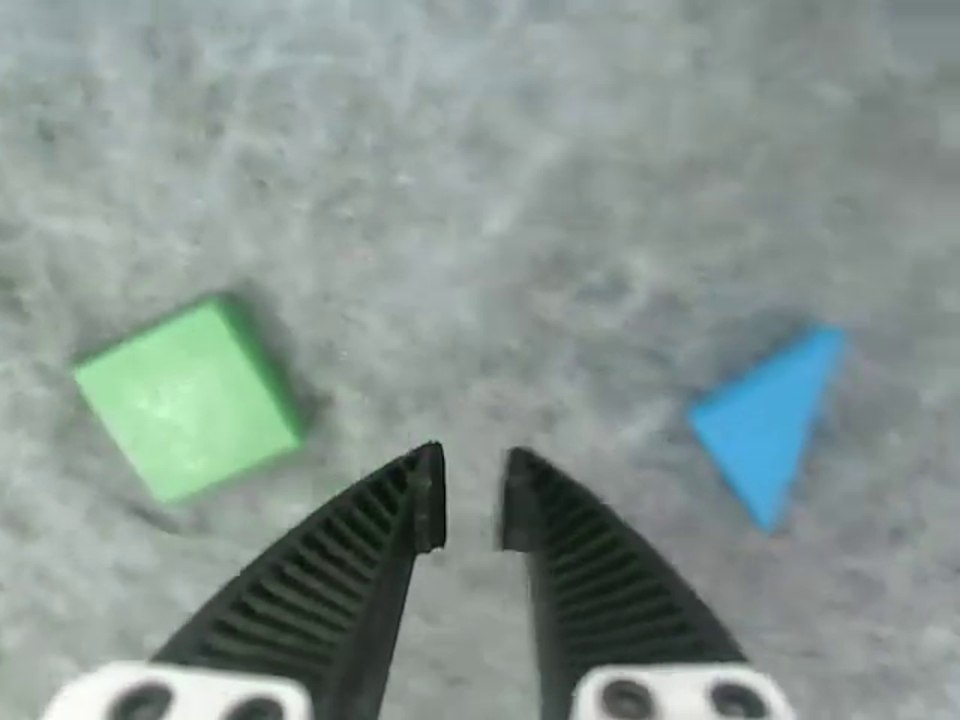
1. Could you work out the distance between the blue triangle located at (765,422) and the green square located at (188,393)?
Around 12.4 cm
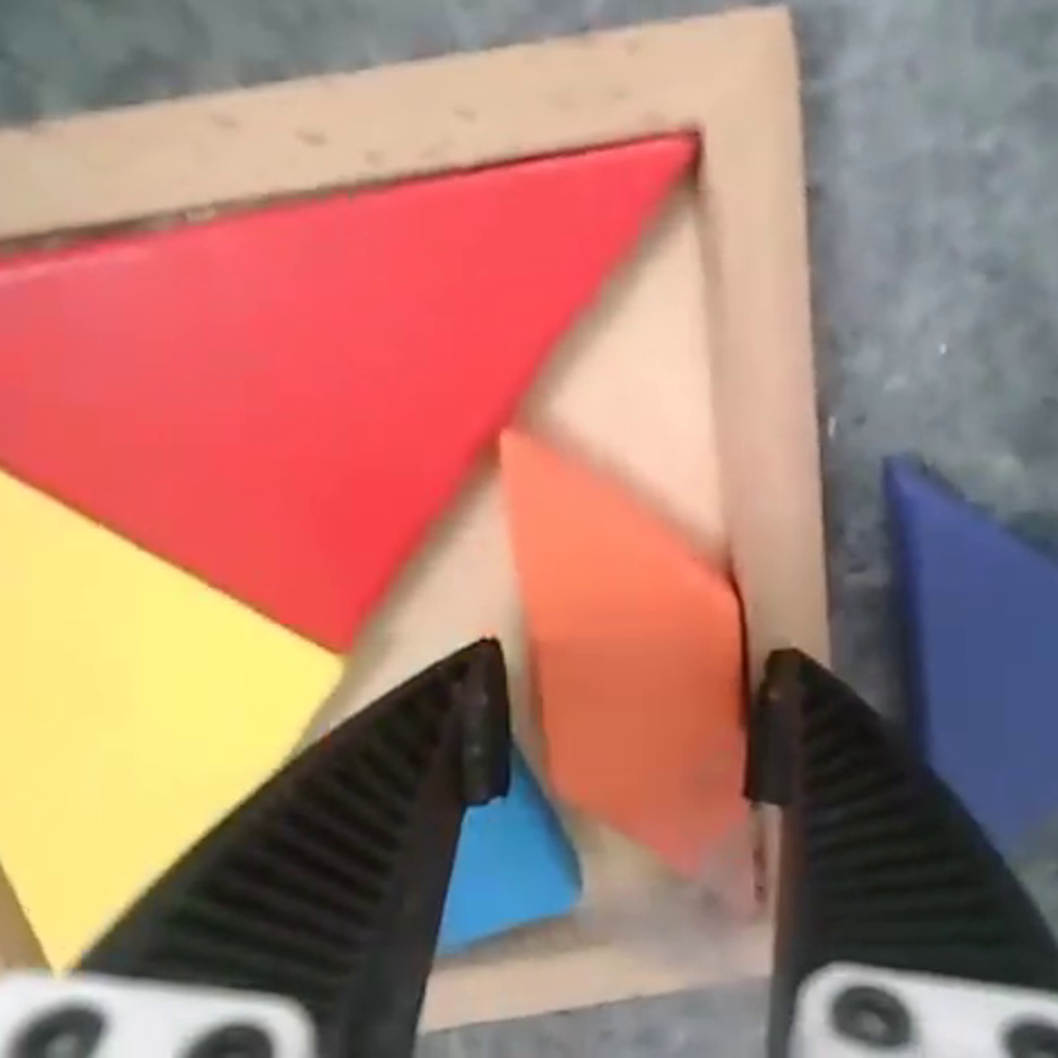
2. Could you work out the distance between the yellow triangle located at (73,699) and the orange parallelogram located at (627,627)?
Around 7.3 cm
